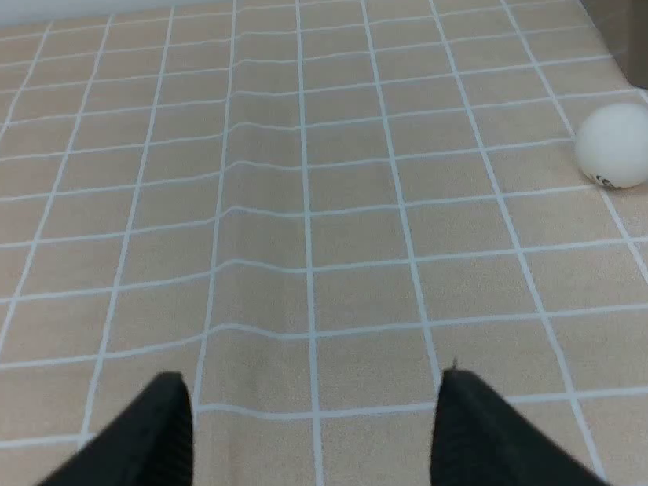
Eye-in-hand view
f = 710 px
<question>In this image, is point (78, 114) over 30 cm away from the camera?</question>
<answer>yes</answer>
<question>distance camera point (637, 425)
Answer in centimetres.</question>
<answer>26.0 cm</answer>
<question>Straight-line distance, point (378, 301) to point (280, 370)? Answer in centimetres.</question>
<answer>5.5 cm</answer>
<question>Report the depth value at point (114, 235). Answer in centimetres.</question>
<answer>35.9 cm</answer>
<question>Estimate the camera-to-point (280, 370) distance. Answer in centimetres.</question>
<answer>28.9 cm</answer>
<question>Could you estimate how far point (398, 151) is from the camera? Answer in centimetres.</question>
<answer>39.1 cm</answer>
